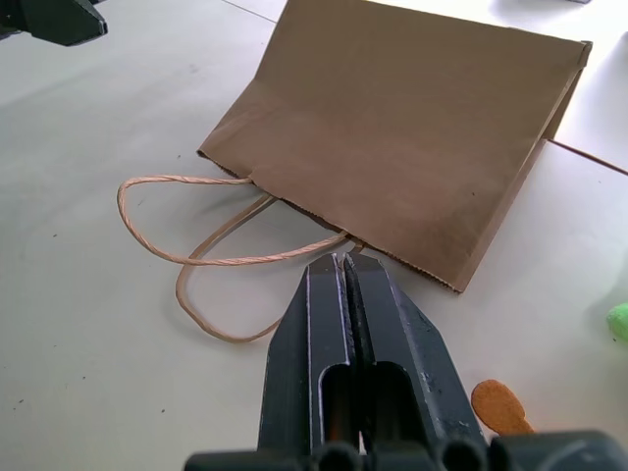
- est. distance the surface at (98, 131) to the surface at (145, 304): 19.9 cm.
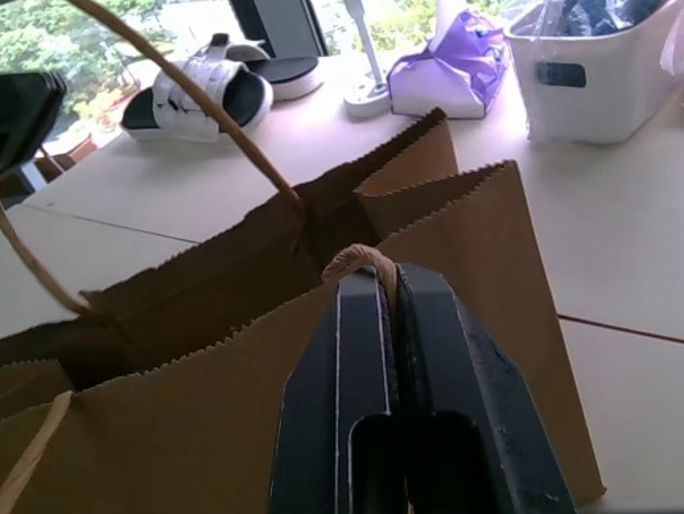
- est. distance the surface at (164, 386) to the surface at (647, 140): 37.5 cm.
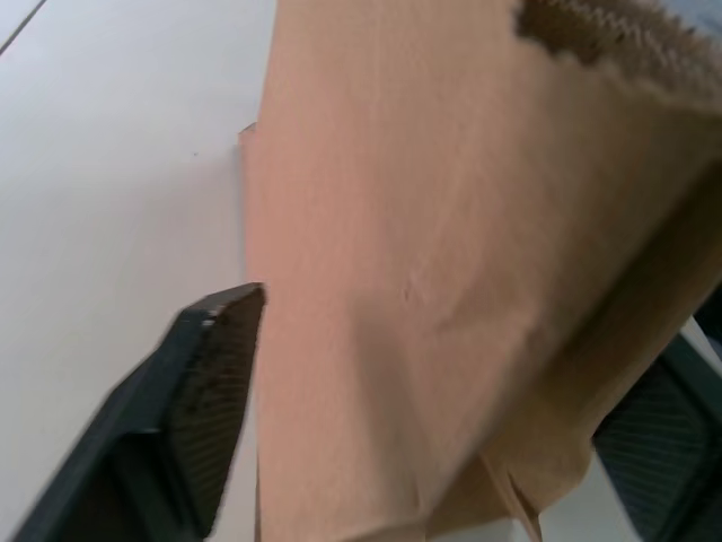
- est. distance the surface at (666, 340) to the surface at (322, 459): 7.9 cm.
